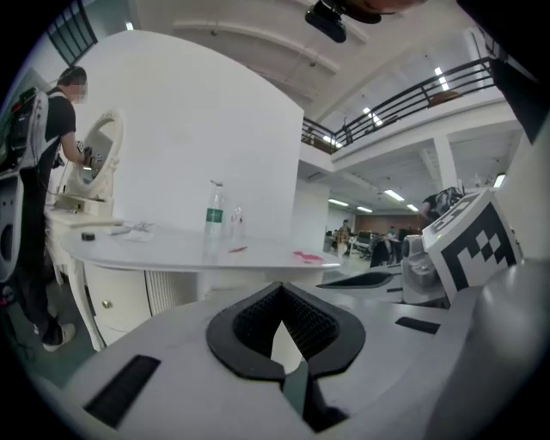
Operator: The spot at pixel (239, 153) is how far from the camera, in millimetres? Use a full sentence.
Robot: The spot at pixel (239, 153) appears at a camera distance of 828 millimetres.
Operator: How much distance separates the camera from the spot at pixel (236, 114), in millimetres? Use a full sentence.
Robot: Relative to the camera, the spot at pixel (236, 114) sits at a depth of 807 millimetres.
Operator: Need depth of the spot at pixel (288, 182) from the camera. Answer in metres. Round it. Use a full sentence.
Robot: The distance from the camera to the spot at pixel (288, 182) is 1.01 metres.
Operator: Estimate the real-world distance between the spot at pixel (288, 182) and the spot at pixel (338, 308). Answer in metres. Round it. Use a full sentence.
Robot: Measured in 3D, the distance from the spot at pixel (288, 182) to the spot at pixel (338, 308) is 1.01 metres.
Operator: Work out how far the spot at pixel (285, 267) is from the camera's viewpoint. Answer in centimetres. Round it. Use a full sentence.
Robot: The distance between the lens and the spot at pixel (285, 267) is 39 centimetres.
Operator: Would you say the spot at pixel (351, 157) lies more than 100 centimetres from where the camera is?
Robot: yes
